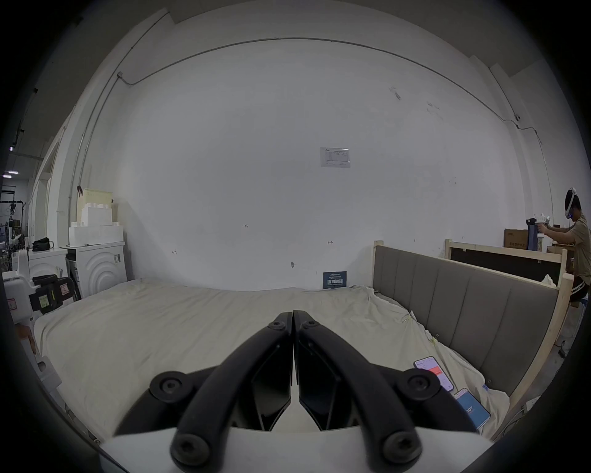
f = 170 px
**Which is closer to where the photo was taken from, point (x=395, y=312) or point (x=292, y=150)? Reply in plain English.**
Of point (x=395, y=312) and point (x=292, y=150), the one in front from the camera's view is point (x=395, y=312).

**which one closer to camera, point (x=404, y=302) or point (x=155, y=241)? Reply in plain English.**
Comparing point (x=404, y=302) with point (x=155, y=241), the nearer to the camera is point (x=404, y=302).

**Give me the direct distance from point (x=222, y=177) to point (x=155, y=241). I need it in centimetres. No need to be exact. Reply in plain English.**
Going straight from point (x=222, y=177) to point (x=155, y=241) covers 83cm.

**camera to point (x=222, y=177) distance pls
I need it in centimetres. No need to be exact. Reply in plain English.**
By my estimate, point (x=222, y=177) is 120cm from the camera.

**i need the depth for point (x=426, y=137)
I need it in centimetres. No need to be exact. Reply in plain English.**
The distance from the camera to point (x=426, y=137) is 119cm.

